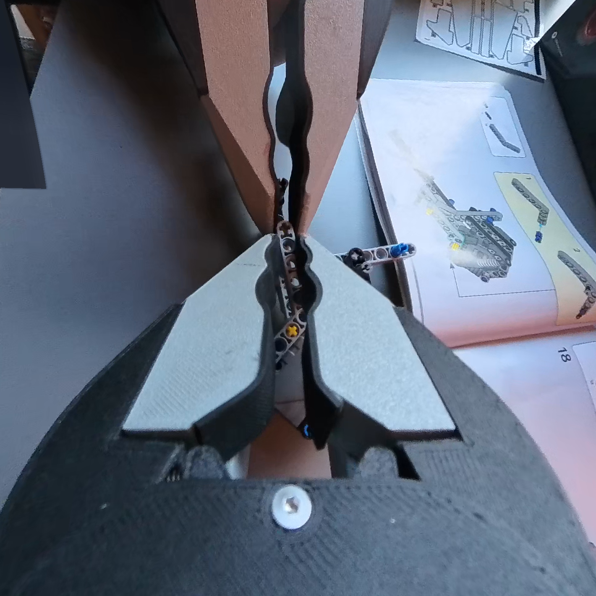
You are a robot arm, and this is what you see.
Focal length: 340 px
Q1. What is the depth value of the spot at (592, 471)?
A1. The spot at (592, 471) appears at a camera distance of 193 mm.

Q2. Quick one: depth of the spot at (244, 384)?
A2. The range from the camera to the spot at (244, 384) is 74 mm.

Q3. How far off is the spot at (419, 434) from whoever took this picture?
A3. The depth of the spot at (419, 434) is 67 mm.

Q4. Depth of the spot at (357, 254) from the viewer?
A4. From the look of it, the spot at (357, 254) is 164 mm from the camera.

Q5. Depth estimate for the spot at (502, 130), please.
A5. The distance from the camera to the spot at (502, 130) is 242 mm.

